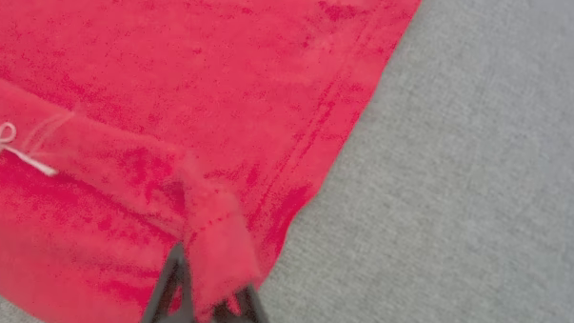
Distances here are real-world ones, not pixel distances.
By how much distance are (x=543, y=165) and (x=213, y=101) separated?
0.526 ft

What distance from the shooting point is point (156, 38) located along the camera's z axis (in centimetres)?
20.7

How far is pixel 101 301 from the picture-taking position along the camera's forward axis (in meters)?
0.15

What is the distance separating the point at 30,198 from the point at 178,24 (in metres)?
0.10

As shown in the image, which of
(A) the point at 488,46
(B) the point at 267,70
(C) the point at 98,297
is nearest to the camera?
(C) the point at 98,297

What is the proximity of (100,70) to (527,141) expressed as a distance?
0.20m

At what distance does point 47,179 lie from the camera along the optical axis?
0.536 ft

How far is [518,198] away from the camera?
0.764 feet

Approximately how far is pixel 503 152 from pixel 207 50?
0.477 feet

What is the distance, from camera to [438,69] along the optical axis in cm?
25.3

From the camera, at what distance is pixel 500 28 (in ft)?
0.93

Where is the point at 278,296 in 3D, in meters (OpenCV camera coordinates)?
(-0.003, 0.051, 0.176)

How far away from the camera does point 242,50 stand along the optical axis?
21.7 cm

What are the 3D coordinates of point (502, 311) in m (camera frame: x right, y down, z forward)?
(0.088, 0.062, 0.205)

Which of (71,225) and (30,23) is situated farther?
(30,23)

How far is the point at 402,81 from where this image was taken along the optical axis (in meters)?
0.24

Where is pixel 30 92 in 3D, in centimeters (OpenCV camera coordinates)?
(-10.1, -2.9, 17.6)

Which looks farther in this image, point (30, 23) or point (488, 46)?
point (488, 46)

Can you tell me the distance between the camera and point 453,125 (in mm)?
239

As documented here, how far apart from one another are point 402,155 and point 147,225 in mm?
119

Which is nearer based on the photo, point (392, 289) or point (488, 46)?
point (392, 289)

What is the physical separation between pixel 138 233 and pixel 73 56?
0.09 m

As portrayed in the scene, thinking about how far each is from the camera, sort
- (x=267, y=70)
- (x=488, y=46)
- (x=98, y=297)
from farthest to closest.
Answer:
(x=488, y=46) → (x=267, y=70) → (x=98, y=297)
